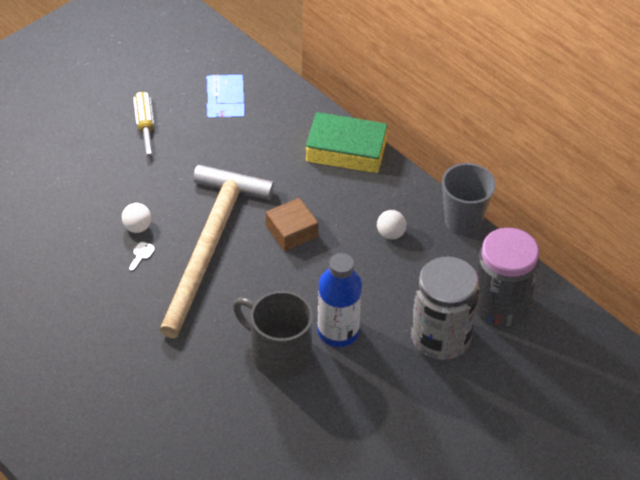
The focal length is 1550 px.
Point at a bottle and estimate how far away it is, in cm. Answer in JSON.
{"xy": [339, 302], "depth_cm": 194.4}
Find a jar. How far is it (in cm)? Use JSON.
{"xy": [506, 276], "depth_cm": 196.4}
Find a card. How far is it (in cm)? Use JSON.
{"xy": [225, 96], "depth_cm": 230.4}
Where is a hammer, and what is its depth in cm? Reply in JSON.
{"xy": [210, 236], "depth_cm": 210.0}
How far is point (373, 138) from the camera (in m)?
2.208
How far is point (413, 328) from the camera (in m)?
2.001
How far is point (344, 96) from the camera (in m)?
2.979
